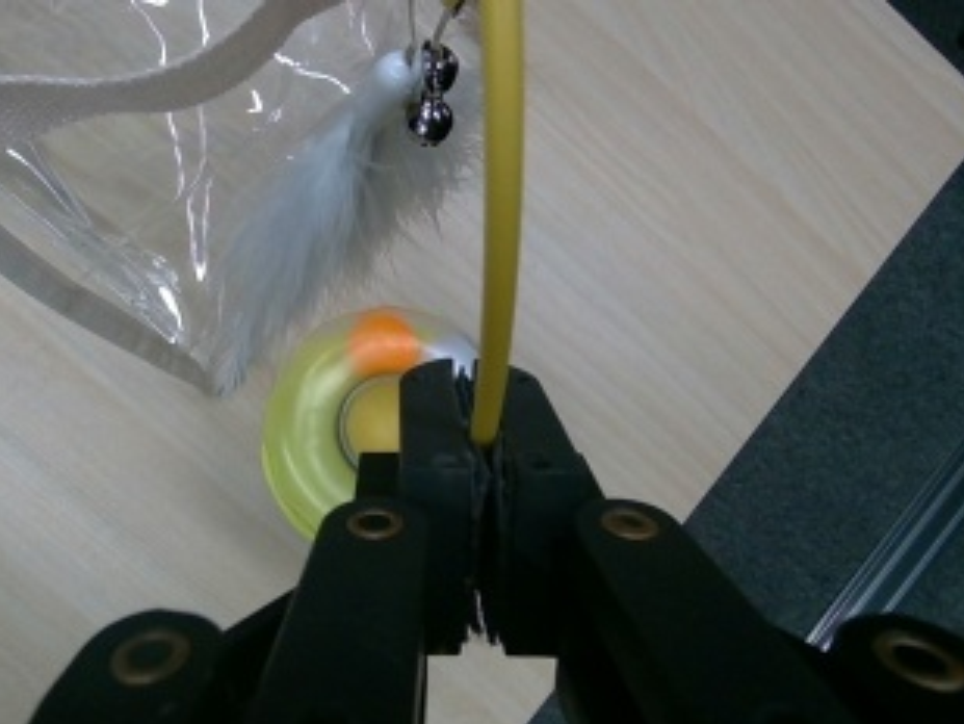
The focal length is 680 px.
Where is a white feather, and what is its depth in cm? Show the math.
Pixel: (301, 213)
Edge pixels: (269, 181), (366, 269)
Size in pixels = sqrt((366 - 269)^2 + (269 - 181)^2) = 131 px
Real size: about 6.0 cm
Depth = focal length * real size / size in pixels = 680 * 6.0 / 131 = 31.1 cm
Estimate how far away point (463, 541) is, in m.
0.083
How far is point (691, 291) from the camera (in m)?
0.336
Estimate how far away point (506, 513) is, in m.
0.081
